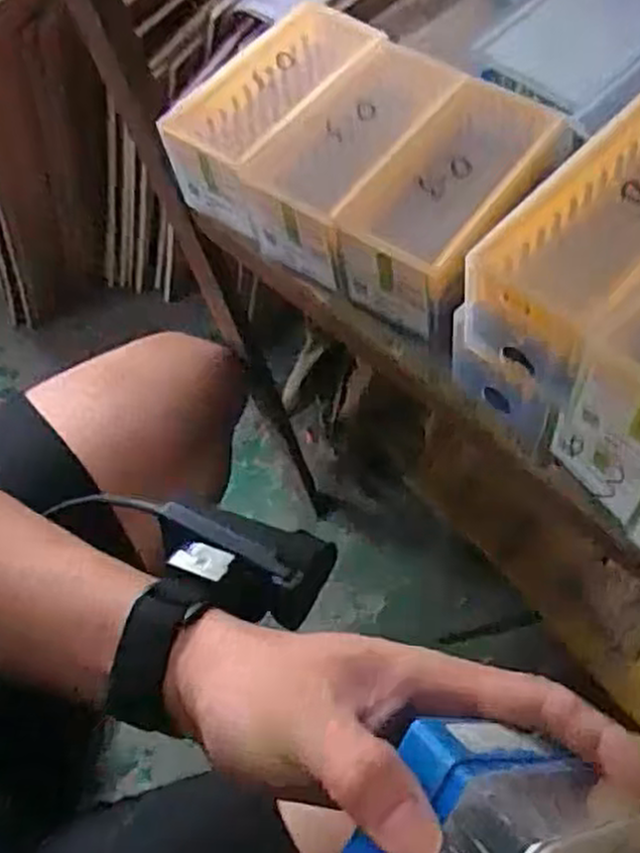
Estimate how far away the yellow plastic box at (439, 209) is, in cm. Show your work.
Edge pixels: (517, 93), (371, 313)
True span ≈ 13.5 cm
Span in the image = √((517 - 371)² + (313 - 93)²) = 264 px
Focal length ≈ 750 px
Distance from the camera = focal length · true span / span in the image = 750 · 13.5 / 264 = 38.4 cm
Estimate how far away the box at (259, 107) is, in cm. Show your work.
Edge pixels: (324, 4), (191, 207)
True span ≈ 13.5 cm
Span in the image = √((324 - 191)² + (207 - 4)²) = 243 px
Distance from the camera = focal length · true span / span in the image = 750 · 13.5 / 243 = 41.7 cm
